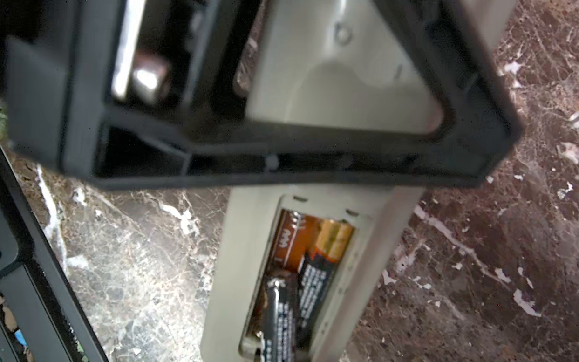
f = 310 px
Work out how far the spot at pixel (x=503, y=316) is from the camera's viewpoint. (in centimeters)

20 centimeters.

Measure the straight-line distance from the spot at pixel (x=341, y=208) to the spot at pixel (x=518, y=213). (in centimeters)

20 centimeters.

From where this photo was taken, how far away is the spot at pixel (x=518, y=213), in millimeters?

217 millimeters.

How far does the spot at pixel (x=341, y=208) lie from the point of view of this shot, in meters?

0.08 meters.

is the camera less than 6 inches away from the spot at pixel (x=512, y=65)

No.

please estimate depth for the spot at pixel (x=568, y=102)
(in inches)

9 inches.

